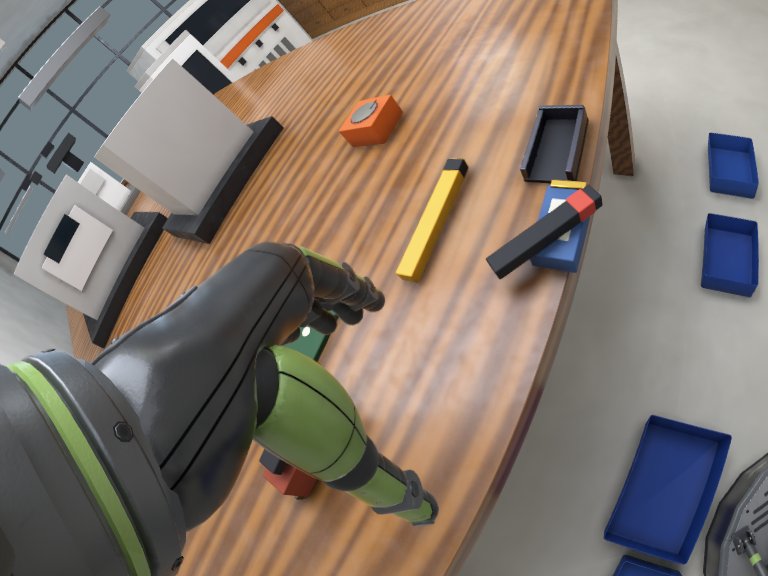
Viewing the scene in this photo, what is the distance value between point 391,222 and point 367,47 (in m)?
0.849

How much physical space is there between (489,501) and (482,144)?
539 millimetres

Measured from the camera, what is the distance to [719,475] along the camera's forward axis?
642mm

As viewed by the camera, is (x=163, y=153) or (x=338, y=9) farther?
(x=338, y=9)

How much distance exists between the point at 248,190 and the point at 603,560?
4.963 feet

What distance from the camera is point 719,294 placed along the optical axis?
933 mm

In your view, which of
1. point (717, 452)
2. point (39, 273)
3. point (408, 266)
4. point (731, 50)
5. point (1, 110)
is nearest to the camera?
point (408, 266)

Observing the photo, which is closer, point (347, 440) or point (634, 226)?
point (347, 440)

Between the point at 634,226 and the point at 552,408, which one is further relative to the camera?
the point at 634,226

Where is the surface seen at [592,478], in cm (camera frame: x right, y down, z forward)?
(62.8, 57.4, 94.4)

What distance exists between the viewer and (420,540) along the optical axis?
1.224 ft

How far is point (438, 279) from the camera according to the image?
533 mm

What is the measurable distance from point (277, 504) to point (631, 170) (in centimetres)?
159.8

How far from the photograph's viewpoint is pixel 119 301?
4.215 ft

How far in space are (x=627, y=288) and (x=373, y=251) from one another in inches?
39.32

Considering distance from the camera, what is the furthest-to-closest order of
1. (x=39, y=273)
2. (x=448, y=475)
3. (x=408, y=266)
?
(x=39, y=273)
(x=408, y=266)
(x=448, y=475)

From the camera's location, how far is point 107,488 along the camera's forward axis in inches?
1.78

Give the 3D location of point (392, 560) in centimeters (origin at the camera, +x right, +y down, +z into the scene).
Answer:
(1.0, 32.2, 37.6)

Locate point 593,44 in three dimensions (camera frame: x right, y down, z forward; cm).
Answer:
(41.3, -48.0, 57.4)

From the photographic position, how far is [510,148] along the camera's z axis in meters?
0.570

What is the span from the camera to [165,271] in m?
1.155

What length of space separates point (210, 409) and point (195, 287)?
4.6cm

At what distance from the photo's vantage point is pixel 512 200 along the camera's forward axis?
523 mm
